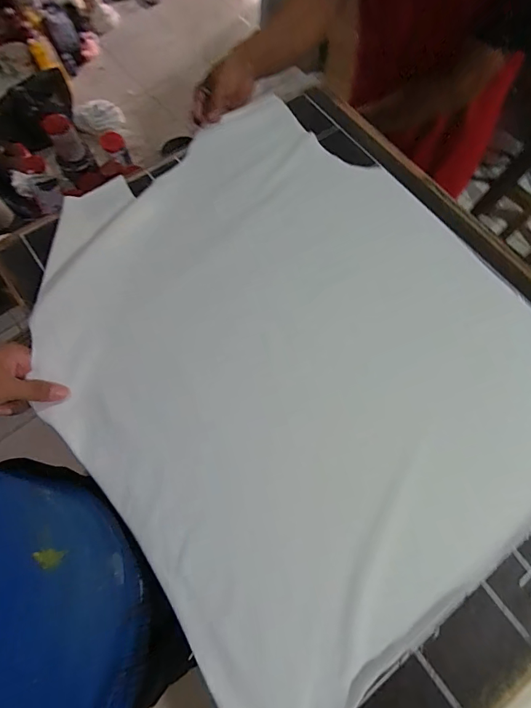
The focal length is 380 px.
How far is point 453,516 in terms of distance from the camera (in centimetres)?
40.3

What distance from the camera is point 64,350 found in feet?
1.555

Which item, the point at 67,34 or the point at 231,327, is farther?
the point at 67,34

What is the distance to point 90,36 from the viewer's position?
2137 mm

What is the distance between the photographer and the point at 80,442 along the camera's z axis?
1.484 ft

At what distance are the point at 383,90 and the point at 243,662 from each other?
0.978 m

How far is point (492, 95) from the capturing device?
739mm

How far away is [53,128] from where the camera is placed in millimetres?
1664

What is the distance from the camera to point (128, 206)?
557 mm

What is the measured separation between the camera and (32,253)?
0.549 metres

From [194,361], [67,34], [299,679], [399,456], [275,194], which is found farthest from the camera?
[67,34]

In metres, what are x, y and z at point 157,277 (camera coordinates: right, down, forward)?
(-0.145, -0.102, 0.524)

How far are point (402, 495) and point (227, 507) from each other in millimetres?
206

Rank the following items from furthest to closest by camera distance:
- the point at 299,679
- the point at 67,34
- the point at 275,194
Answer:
the point at 67,34
the point at 275,194
the point at 299,679

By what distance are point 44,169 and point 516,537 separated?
2088 millimetres

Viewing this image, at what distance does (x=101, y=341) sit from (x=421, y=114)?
0.775m

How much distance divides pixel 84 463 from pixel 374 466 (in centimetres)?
34.2

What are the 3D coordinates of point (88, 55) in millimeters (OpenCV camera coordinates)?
(-934, -1589, 2119)

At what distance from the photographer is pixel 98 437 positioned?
0.459m

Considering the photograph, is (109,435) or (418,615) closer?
(418,615)

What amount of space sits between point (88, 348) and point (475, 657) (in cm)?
54.9

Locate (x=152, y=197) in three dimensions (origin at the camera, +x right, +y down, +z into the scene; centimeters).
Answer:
(-15.9, -22.4, 55.9)
